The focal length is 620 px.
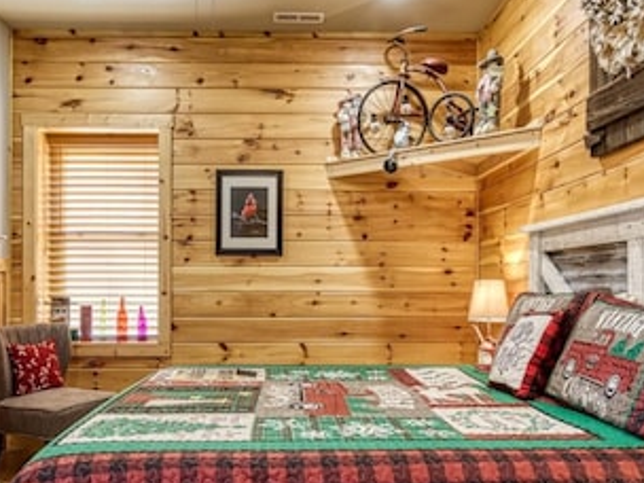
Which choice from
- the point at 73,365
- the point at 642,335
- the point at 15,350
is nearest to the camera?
the point at 642,335

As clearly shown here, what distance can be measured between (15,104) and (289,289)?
2291 mm

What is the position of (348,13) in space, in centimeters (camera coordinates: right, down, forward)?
(15, -146, 407)

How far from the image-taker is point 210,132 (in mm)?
4247

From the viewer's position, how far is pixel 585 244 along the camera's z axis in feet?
9.04

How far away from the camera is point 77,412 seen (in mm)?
3129

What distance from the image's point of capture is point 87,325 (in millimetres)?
4182

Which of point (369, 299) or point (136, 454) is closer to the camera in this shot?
point (136, 454)

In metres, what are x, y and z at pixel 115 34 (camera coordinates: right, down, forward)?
(-1.44, -1.42, 4.19)

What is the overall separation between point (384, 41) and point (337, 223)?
1.30m

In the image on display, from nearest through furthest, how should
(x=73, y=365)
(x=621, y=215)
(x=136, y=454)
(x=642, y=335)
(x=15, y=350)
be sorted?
1. (x=136, y=454)
2. (x=642, y=335)
3. (x=621, y=215)
4. (x=15, y=350)
5. (x=73, y=365)

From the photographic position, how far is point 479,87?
3.74m

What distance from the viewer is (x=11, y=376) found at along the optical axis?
10.9 feet

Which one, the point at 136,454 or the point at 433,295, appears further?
the point at 433,295

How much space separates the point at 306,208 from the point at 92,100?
65.5 inches

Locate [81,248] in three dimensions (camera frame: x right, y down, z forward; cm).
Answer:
(-175, 6, 431)

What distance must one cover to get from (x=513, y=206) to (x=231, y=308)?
191cm

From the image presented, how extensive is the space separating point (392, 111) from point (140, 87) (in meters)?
1.72

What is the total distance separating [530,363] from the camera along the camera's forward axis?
2.19 meters

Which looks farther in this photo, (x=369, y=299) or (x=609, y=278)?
(x=369, y=299)

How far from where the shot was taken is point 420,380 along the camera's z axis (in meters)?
2.57

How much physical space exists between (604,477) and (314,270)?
293cm

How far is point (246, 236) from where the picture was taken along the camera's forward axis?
4.22 m
